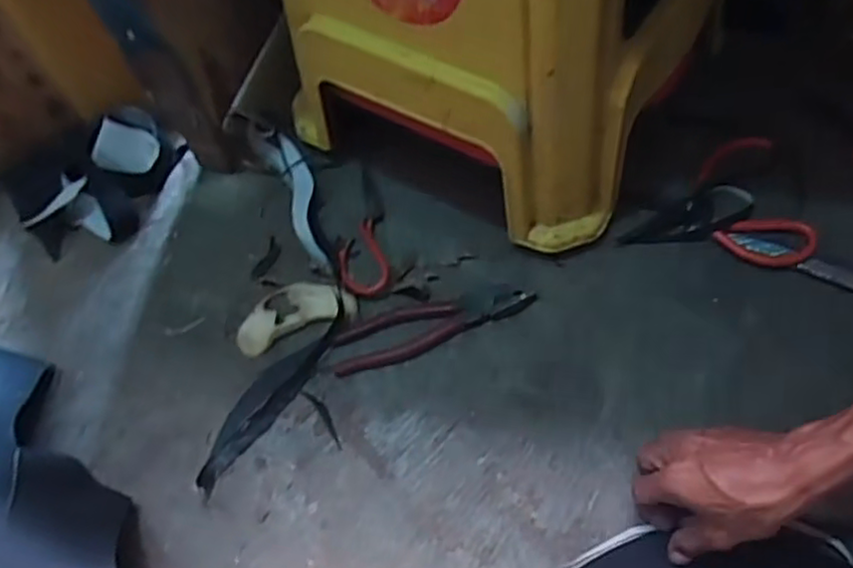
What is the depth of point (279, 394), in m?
0.620
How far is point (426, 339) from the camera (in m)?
0.640
